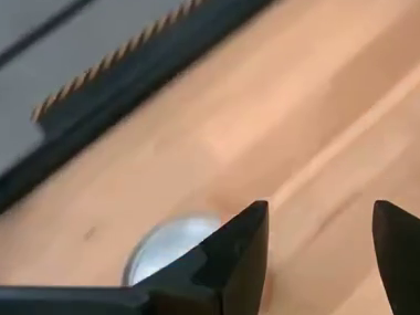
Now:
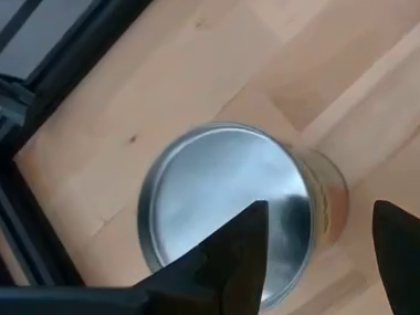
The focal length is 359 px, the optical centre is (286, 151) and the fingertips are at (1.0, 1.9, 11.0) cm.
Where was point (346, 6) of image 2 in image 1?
[271, 138]
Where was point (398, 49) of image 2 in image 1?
[308, 168]
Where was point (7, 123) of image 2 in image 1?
out of view
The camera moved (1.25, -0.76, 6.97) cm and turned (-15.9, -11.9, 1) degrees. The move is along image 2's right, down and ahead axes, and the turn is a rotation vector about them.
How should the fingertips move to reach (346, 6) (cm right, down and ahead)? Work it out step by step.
Match in image 1: (271, 138)
Lens distortion: small
With the camera's turn undone = (271, 138) rotated by (15.9, 11.9, -1) degrees = (347, 33)
Disparity in y = 33 - 6 = 27 px
Pixels from centre = 33 - 151 = -118 px
Depth = (focal length * move down - pixels from centre * move ahead) / disparity = (359 * (-0.76) - (-118) * 6.97) / 27 = (-272.84 - (-822.46)) / 27 = 549.62 / 27 = 20.4 cm
Right of the camera = (x - centre x) * depth / focal length = (346 - 286) * 20.4 / 359 = 3.4 cm
Down from the camera = (y - centre y) * depth / focal length = (6 - 151) * 20.4 / 359 = -8.2 cm
Offset = (right, down, depth) - fingertips = (3.4, -8.2, 20.4) - (1.0, 1.9, 11.0) = (2.4, -10.1, 9.4) cm
Is that point where the fingertips would close? no
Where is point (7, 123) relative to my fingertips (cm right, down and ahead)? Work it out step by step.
Match in image 1: out of view, so can't triangulate
Estimated depth ≈ 26.0 cm
Right of the camera ≈ -20.5 cm
Down from the camera ≈ -2.1 cm
Offset = (right, down, depth) - fingertips = (-20.5, -2.1, 26.0) - (1.0, 1.9, 11.0) = (-21.5, -4.0, 15.0) cm
Is that point where the fingertips would close? no
